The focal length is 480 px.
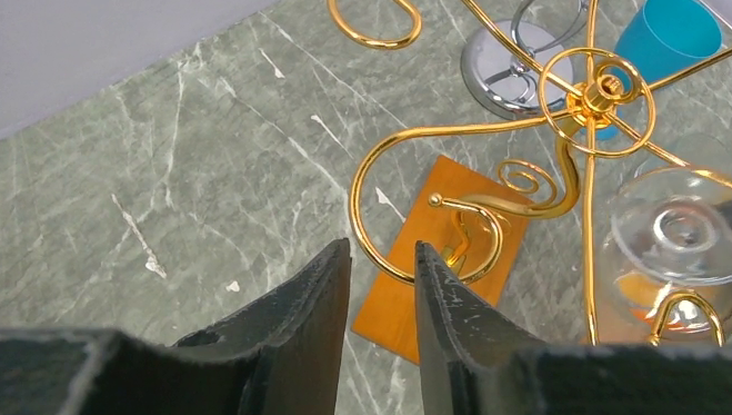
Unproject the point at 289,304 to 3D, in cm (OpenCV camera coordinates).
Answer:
(-1.4, 1.9, 9.4)

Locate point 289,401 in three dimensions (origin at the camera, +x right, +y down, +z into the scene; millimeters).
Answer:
(-11, 29, 74)

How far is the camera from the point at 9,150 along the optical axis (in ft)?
1.673

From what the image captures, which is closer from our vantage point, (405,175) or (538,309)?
(538,309)

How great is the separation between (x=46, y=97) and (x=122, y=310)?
239mm

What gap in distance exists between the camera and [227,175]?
0.522 meters

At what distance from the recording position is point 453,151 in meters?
0.556

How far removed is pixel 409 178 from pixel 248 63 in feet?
0.769

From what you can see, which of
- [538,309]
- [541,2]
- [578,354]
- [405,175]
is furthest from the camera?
[541,2]

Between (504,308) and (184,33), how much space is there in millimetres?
472

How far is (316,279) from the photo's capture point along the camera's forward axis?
0.108 m

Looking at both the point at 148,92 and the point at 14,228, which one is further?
the point at 148,92

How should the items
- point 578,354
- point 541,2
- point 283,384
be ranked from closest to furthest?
1. point 578,354
2. point 283,384
3. point 541,2

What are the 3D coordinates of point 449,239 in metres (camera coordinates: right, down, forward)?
(0.088, 0.034, 0.502)

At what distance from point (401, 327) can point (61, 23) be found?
433mm

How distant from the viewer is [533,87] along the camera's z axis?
0.582 metres

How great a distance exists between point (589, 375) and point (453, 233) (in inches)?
18.83

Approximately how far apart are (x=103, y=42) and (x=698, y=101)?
73.4cm

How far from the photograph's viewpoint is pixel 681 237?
0.196m

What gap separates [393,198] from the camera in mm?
529

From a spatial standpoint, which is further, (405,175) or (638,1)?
(638,1)

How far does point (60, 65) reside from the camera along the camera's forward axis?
1.629 ft

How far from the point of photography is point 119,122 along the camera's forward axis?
532 millimetres
